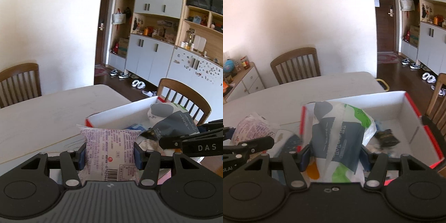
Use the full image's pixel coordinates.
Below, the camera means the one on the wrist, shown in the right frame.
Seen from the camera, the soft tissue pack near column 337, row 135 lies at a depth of 0.109 meters.
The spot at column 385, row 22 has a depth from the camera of 2.199 meters.
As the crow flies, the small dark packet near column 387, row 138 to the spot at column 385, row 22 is 3.022 meters.
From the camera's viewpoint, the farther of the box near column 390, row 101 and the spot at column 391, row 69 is the spot at column 391, row 69.
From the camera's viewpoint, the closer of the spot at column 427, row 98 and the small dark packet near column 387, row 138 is the small dark packet near column 387, row 138.
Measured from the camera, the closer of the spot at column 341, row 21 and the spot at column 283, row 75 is the spot at column 341, row 21.
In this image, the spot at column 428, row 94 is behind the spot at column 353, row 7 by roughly 0.673 meters.
